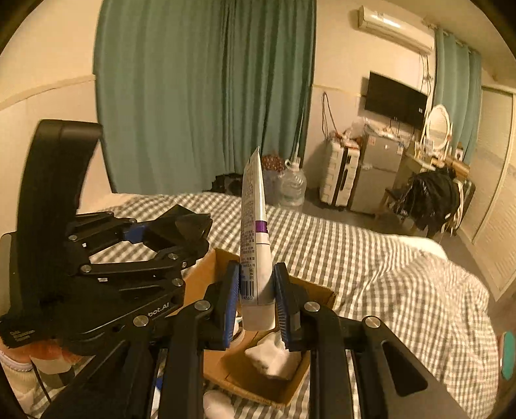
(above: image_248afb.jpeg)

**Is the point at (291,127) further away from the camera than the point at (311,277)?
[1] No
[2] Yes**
2

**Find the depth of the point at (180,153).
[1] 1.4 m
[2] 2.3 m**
1

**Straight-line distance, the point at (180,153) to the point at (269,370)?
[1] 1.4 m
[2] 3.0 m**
1

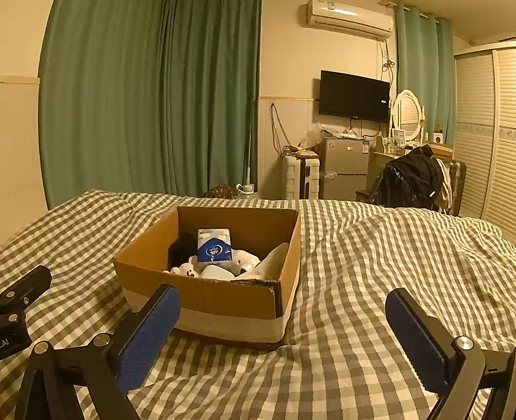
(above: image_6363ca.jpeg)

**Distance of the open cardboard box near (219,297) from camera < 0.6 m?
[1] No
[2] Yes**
2

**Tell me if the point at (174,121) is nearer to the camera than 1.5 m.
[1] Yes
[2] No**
2

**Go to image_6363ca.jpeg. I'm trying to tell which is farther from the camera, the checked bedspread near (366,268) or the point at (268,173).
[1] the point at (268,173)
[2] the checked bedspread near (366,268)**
1

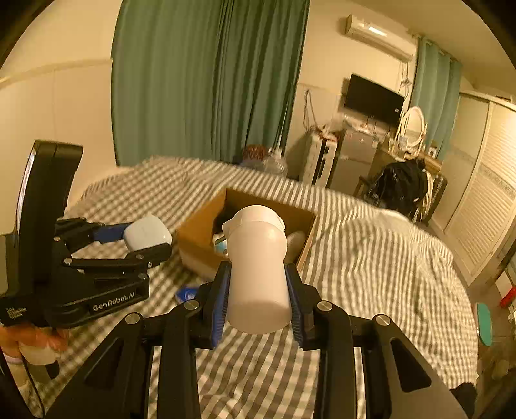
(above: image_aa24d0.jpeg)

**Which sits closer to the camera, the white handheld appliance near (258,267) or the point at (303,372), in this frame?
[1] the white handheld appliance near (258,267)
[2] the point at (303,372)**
1

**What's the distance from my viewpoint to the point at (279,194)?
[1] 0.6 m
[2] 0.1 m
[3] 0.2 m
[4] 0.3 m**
1

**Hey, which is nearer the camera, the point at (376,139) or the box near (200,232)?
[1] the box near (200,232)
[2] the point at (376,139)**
1

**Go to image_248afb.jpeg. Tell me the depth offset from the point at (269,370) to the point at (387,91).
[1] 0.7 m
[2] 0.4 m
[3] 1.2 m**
3

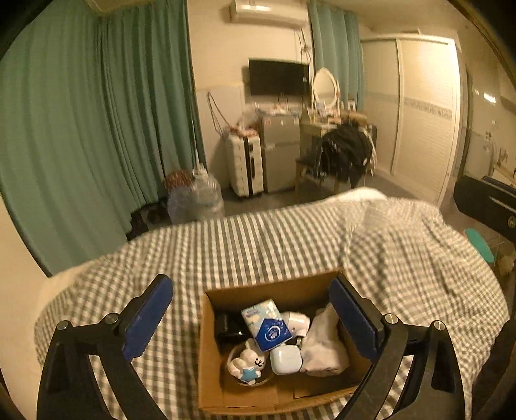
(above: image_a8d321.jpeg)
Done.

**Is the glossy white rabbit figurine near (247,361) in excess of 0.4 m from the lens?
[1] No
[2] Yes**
1

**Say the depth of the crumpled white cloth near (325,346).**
0.2 m.

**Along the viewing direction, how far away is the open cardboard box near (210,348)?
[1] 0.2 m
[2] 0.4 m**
1

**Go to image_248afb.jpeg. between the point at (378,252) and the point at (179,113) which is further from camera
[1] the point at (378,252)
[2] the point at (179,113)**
2

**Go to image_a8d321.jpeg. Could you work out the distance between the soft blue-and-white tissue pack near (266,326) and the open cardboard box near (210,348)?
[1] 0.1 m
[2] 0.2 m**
1

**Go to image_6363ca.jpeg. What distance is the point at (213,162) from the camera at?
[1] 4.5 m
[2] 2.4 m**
2

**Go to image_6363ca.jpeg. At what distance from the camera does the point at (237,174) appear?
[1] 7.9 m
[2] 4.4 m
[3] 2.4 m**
3

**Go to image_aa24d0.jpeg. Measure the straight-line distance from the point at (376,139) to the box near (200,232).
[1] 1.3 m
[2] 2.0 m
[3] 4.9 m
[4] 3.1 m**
2

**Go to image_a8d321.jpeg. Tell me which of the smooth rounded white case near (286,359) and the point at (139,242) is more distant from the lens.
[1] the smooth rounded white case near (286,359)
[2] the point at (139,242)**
2

